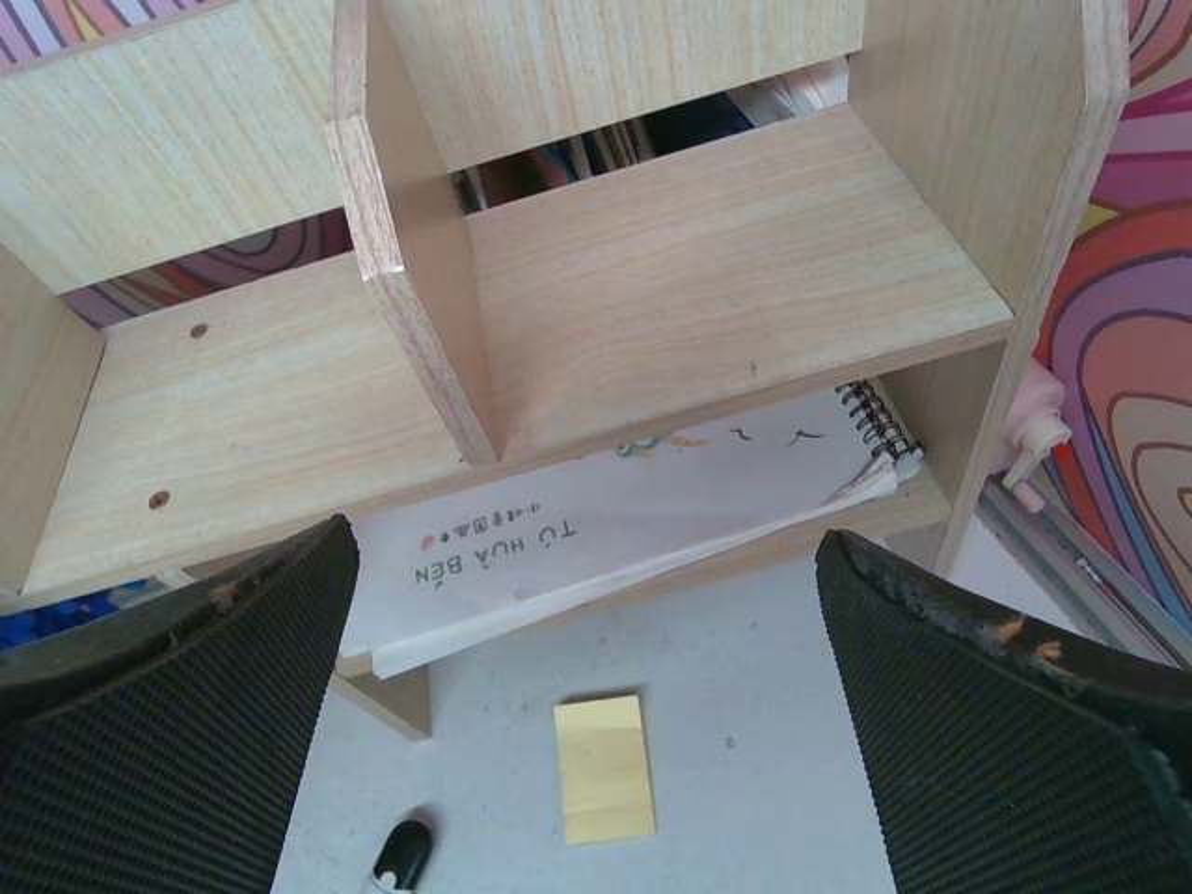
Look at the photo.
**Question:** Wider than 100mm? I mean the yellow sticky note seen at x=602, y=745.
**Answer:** nope

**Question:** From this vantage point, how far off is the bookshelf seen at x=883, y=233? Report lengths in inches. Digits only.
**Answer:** 11

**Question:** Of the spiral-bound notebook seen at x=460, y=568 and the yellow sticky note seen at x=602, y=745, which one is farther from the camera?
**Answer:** yellow sticky note

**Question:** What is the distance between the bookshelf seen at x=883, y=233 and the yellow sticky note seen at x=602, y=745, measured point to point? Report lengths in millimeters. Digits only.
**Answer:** 319

